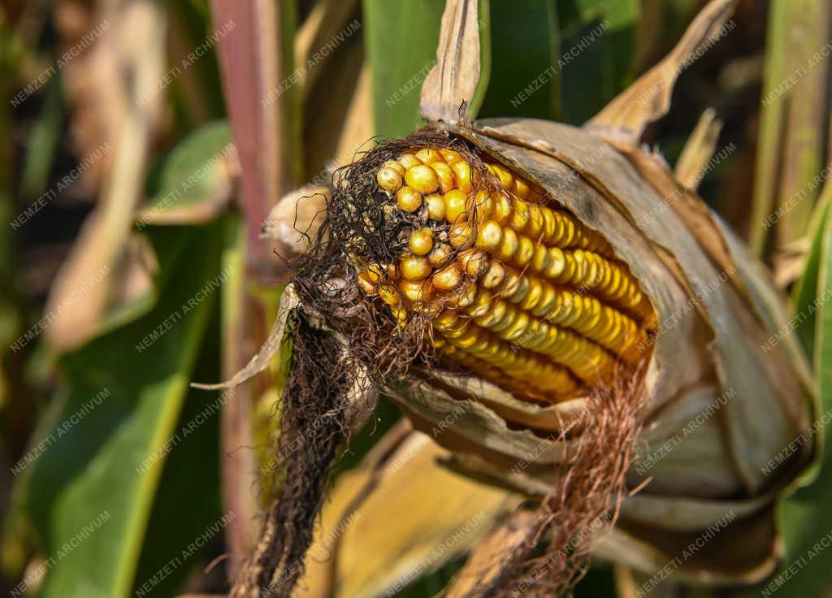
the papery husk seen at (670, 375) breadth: 86 mm
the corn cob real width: 38 mm
